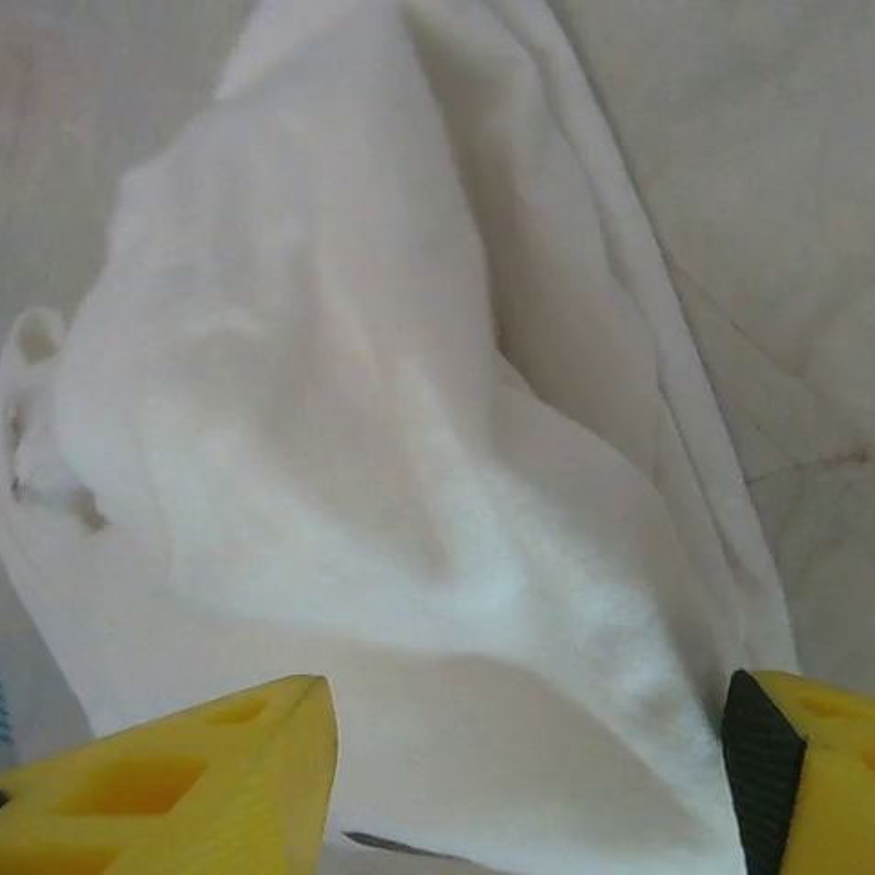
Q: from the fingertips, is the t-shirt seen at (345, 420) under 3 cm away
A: No
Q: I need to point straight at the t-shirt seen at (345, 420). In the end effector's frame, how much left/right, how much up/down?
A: 2.9 cm left / 2.5 cm up
